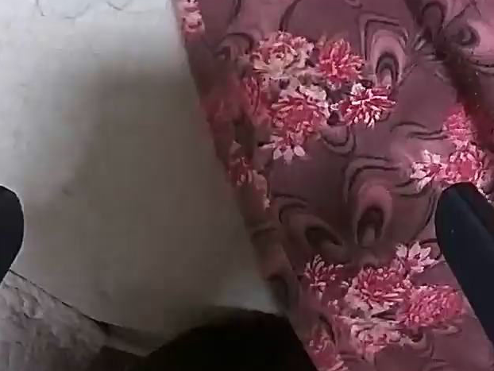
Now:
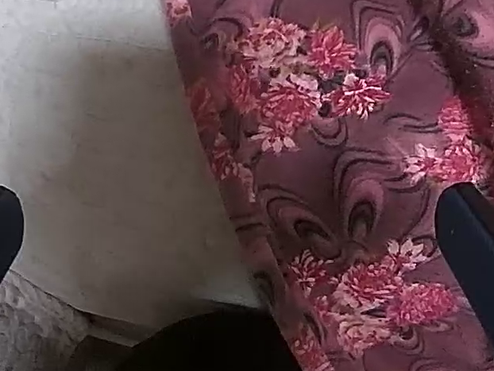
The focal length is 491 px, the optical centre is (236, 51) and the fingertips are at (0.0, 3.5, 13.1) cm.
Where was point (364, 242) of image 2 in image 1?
[373, 247]
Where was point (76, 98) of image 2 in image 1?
[93, 111]
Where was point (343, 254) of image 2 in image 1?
[353, 259]
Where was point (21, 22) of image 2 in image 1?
[39, 39]
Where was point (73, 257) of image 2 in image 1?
[88, 267]
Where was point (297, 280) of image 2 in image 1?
[310, 285]
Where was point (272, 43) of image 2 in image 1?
[281, 56]
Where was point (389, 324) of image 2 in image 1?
[399, 327]
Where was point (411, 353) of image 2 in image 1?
[422, 355]
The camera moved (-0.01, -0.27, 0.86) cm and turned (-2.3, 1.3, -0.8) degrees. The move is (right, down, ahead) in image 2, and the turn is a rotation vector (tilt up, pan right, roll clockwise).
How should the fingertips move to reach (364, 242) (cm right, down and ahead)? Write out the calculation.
Match in image 1: (373, 247)
Lens distortion: too large to triangulate
Depth by eye: about 16.6 cm
Right of the camera: about 4.7 cm
Down from the camera: about 7.0 cm
Offset = (right, down, depth) - fingertips = (4.7, 7.0, 16.6) - (0.0, 3.5, 13.1) = (4.7, 3.5, 3.5) cm
Between the fingers? no
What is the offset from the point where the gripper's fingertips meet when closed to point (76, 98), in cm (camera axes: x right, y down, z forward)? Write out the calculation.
Match in image 1: (93, 111)
Lens distortion: small
Without the rotation = (93, 111) rotated by (2.3, -1.3, 0.8) degrees = (81, 89)
Shift in y = 89 - 98 = -9 px, too small to triangulate
Depth by eye: about 21.8 cm
Right of the camera: about -7.4 cm
Down from the camera: about 2.2 cm
Offset = (right, down, depth) - fingertips = (-7.4, 2.2, 21.8) - (0.0, 3.5, 13.1) = (-7.4, -1.3, 8.7) cm
Between the fingers? no
